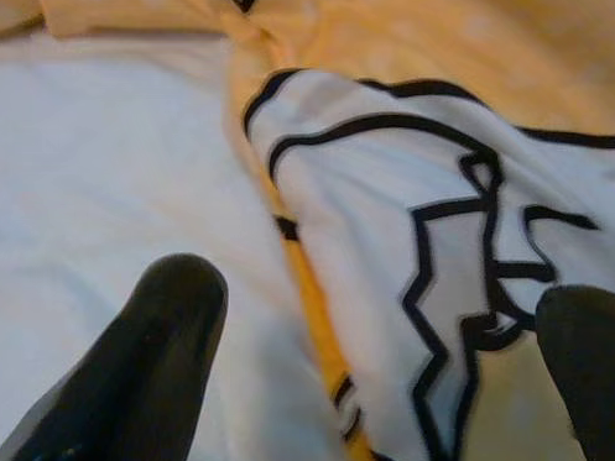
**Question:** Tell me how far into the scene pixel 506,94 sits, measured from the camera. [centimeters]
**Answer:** approx. 17.7 centimetres

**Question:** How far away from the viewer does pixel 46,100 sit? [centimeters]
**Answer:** approx. 22.0 centimetres

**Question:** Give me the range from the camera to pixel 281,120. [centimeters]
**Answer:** approx. 17.9 centimetres

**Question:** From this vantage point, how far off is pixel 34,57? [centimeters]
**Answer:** approx. 23.4 centimetres

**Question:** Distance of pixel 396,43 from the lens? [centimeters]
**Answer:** approx. 18.7 centimetres

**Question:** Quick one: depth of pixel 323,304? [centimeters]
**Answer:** approx. 15.3 centimetres

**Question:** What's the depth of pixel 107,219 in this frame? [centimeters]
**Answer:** approx. 18.4 centimetres

